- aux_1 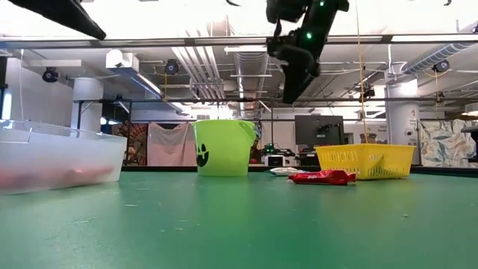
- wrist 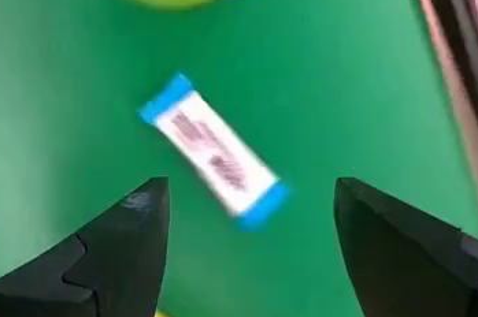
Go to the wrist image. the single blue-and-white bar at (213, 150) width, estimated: 0.031 meters
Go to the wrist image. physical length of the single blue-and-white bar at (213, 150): 0.098 meters
